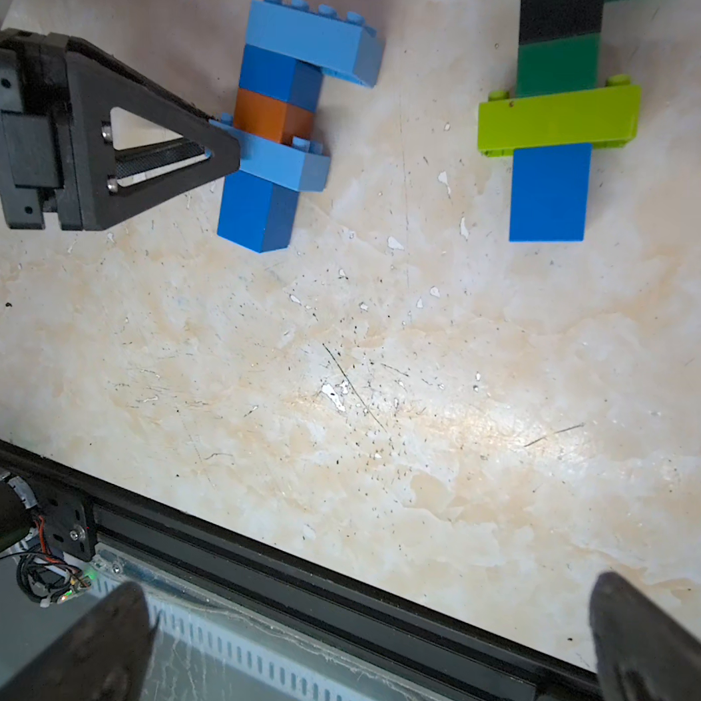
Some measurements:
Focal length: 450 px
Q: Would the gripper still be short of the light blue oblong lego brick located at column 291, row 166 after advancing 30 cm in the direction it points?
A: No.
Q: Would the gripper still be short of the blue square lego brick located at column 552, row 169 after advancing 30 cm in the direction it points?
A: No.
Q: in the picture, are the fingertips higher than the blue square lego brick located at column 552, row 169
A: No.
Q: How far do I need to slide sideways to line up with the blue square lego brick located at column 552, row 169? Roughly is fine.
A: 8 cm right.
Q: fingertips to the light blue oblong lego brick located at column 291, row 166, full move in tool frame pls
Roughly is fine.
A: 4 cm left, 6 cm up, 19 cm forward.
